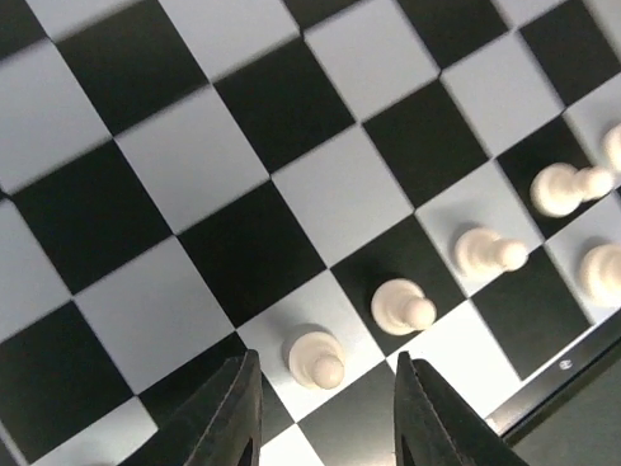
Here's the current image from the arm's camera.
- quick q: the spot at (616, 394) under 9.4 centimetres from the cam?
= No.
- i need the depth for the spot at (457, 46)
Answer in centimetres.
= 15.5
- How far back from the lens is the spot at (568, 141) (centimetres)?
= 15.9
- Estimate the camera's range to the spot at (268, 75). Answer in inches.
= 5.7
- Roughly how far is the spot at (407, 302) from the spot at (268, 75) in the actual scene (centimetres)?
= 7.7
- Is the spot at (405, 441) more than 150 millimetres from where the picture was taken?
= No.
